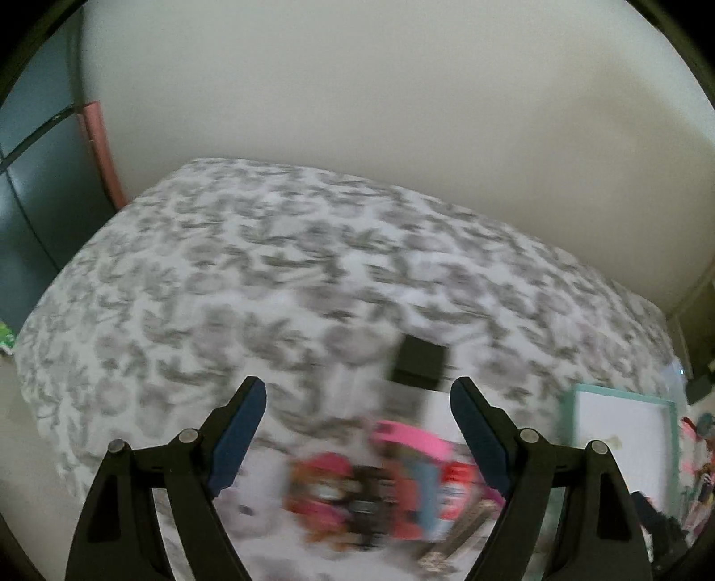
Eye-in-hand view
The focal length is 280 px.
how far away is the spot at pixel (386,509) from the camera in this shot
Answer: 0.159 m
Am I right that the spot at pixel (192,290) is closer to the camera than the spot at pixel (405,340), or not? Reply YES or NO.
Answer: NO
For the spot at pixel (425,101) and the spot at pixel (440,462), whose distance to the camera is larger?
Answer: the spot at pixel (425,101)
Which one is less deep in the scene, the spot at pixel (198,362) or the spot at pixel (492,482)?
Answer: the spot at pixel (492,482)
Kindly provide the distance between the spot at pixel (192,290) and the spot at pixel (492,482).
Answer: 0.361 m
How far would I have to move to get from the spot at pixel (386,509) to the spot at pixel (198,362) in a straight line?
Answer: 0.228 m
